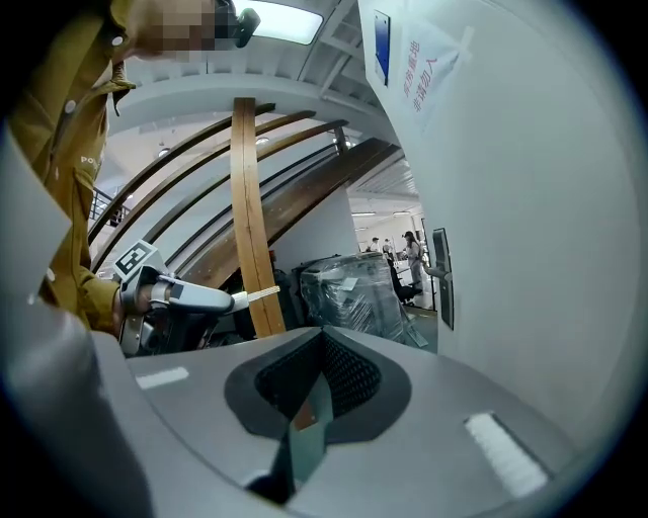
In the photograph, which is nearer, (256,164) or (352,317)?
(256,164)

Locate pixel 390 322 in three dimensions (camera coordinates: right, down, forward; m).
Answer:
(0.563, 0.577, 1.202)

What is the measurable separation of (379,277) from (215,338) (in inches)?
51.02

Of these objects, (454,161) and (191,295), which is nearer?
(191,295)

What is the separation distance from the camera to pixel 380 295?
117.8 cm

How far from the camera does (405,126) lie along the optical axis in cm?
40.9

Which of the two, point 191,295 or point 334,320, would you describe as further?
point 334,320

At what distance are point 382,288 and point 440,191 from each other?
38.38 inches

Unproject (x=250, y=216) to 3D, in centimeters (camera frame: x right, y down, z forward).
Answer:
(-37.5, -20.0, 71.5)

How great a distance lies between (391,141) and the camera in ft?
4.92

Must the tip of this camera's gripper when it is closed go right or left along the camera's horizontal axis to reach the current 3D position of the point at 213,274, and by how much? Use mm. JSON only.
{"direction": "left", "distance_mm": 611}

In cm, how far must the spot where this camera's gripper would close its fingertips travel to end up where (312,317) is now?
127.8

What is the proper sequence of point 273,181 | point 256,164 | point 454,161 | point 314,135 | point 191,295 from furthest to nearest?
1. point 273,181
2. point 314,135
3. point 256,164
4. point 454,161
5. point 191,295

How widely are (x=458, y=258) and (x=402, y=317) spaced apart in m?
1.30

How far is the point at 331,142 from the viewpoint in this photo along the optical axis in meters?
2.71

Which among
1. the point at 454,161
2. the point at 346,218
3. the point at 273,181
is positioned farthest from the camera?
the point at 346,218

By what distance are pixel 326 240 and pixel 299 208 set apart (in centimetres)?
150.2

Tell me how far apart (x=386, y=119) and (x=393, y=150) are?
609 mm

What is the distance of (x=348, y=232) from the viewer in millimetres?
2707

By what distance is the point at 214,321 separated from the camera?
0.17 meters

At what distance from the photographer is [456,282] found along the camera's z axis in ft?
1.20

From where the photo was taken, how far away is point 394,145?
5.208ft

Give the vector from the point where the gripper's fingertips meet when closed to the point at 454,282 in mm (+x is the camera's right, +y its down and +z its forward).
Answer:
(395, 29, 270)

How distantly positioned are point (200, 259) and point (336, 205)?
90.62 inches

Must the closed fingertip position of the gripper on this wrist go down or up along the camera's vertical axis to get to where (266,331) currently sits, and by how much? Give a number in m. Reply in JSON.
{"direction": "down", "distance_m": 0.332}

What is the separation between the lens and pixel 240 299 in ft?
0.60

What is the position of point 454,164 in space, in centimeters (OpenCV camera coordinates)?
(30.0, -21.2, 26.1)
